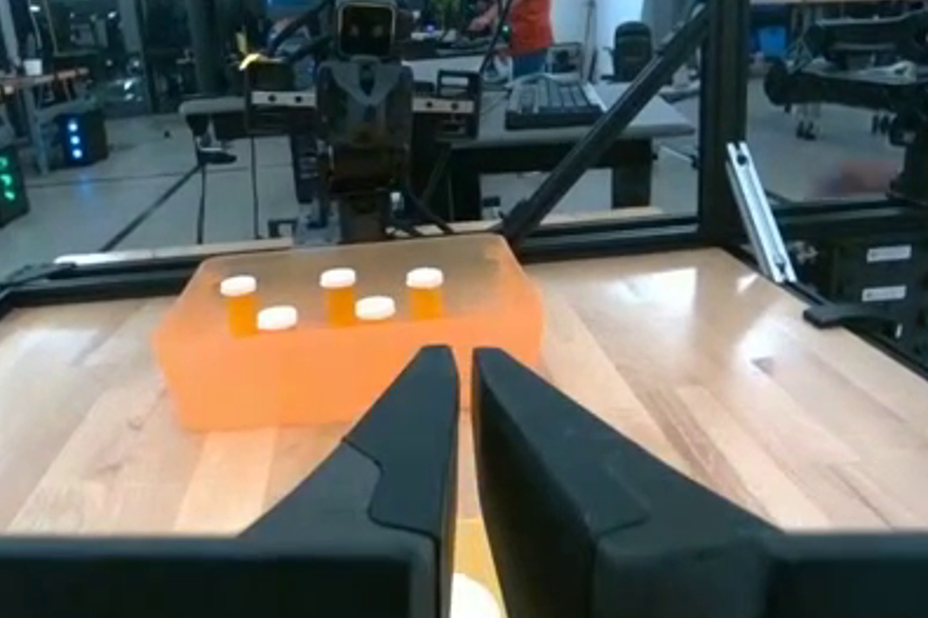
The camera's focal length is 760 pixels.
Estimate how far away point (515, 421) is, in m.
0.081
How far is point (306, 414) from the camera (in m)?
0.492
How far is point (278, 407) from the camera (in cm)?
48.9
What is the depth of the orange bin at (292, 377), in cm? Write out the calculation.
True size: about 24.1 cm
Opposite edges: (156, 350), (540, 316)
Apparent size = sqrt((540 - 156)^2 + (350 - 316)^2) = 386 px
Distance from the camera = focal length * true size / apparent size = 760 * 24.1 / 386 = 47.5 cm
